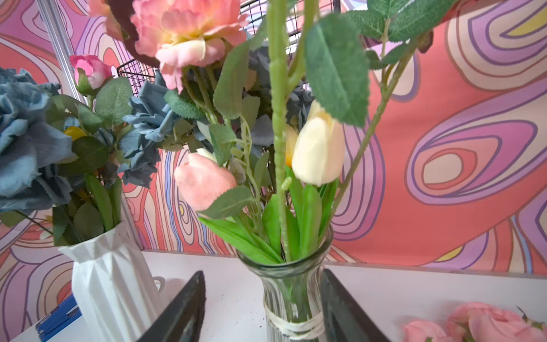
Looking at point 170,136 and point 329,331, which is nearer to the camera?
point 329,331

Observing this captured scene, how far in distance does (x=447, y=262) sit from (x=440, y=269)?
22 mm

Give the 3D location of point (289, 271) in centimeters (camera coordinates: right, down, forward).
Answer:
(2.1, 7.8, 15.7)

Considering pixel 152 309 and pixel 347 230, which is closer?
pixel 152 309

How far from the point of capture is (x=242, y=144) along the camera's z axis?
0.482ft

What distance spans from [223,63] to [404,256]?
496 mm

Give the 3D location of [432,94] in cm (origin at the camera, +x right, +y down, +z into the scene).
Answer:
(30.0, -12.6, 33.9)

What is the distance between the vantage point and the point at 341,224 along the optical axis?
0.452 m

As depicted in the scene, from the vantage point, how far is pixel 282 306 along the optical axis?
181 millimetres

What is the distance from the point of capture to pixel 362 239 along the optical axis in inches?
17.35

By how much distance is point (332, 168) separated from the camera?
118mm

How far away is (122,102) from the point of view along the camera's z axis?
22.0cm

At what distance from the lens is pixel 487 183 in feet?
1.108

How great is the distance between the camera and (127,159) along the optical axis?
0.725 feet

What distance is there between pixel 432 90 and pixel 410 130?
69mm

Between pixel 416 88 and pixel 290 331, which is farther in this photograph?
pixel 416 88

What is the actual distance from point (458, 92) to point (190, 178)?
45.0cm
